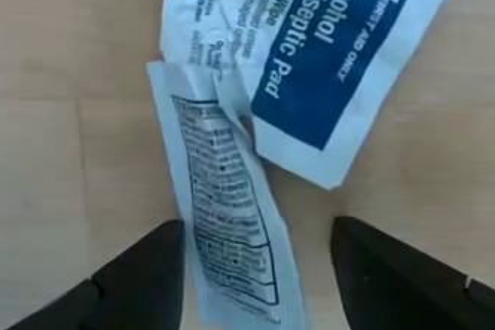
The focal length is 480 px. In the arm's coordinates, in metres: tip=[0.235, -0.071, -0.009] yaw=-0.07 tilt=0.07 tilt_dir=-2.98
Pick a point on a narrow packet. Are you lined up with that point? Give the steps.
Narrow packet: at (232, 219)
Going straight down, the gripper lands at: (257, 236)
Offset right in the image ~ -0.006 m
Offset up in the image ~ 0.008 m
Image right, in the arm's axes = (cos(yaw), sin(yaw)) = (cos(-0.07), sin(-0.07)) = (0.998, -0.070)
Image up, in the arm's axes = (-sin(yaw), cos(yaw)) = (0.070, 0.998)
Move = offset right * image right + offset up * image up = -0.006 * (0.998, -0.070) + 0.008 * (0.070, 0.998) = (-0.005, 0.008) m
Target = tip + move = (0.235, -0.071) + (-0.005, 0.008) = (0.230, -0.063) m
Distance to move = sqrt((-0.005)**2 + 0.008**2) = 0.009 m
Lined up (within 0.02 m)? 0.009 < 0.02, so yes
